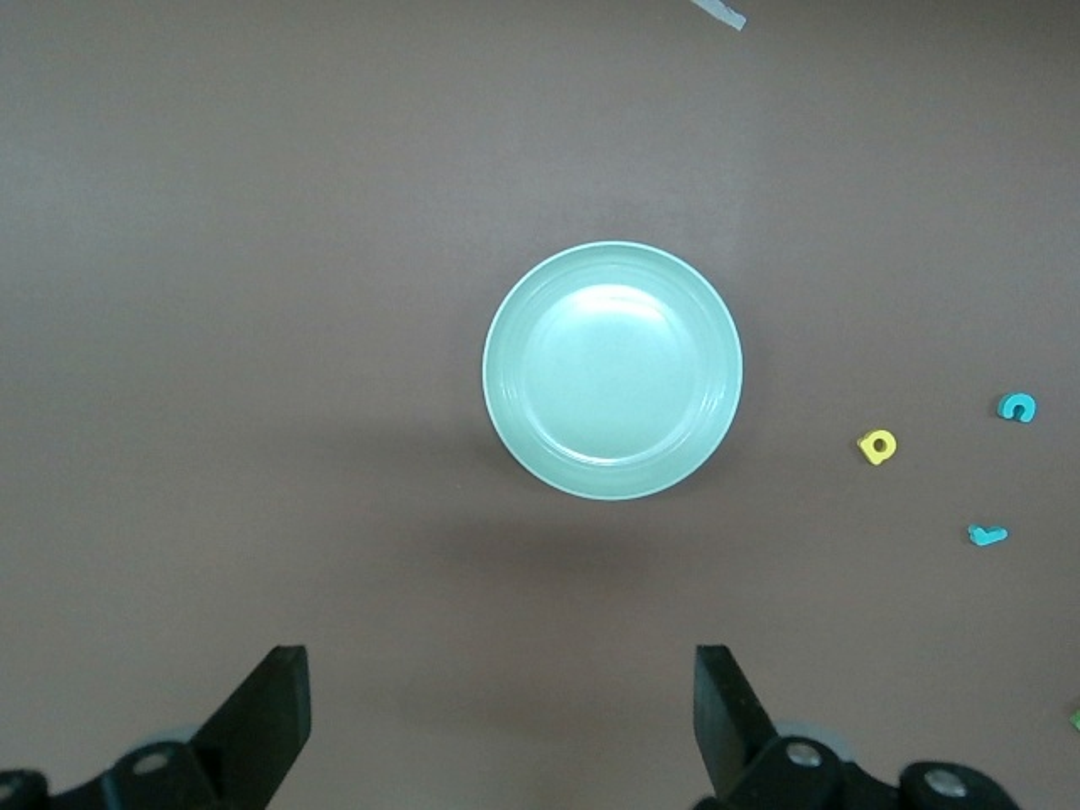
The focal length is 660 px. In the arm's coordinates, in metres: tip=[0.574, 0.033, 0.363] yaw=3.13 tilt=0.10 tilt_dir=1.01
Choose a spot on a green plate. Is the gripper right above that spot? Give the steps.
Green plate: at (611, 373)
Where the gripper would land: (555, 413)
Gap right in the image ≈ 0.045 m
Gap up in the image ≈ 0.031 m
Image right, in the arm's axes = (cos(yaw), sin(yaw)) = (cos(3.13), sin(3.13)) = (-1.000, 0.012)
Image up, in the arm's axes = (-sin(yaw), cos(yaw)) = (-0.012, -1.000)
Move = gap right × image right + gap up × image up = 0.045 × (-1.000, 0.012) + 0.031 × (-0.012, -1.000) = (-0.045, -0.030) m
New position = tip + move = (0.574, 0.033) + (-0.045, -0.030) = (0.529, 0.003) m
Distance to move = √((-0.045)² + (-0.030)²) = 0.054 m
Lined up (within 0.02 m)? 0.054 ≥ 0.02, so no
